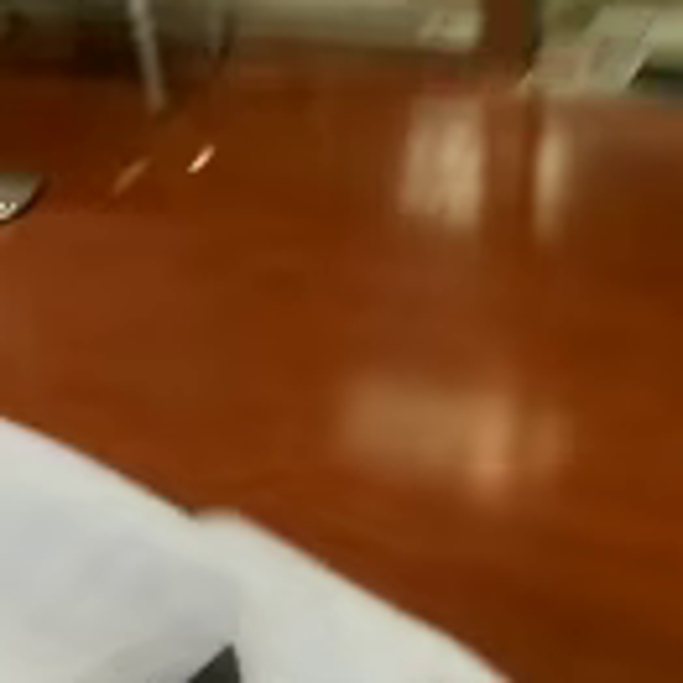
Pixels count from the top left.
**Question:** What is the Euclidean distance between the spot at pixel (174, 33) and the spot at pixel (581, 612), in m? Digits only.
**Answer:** 0.705

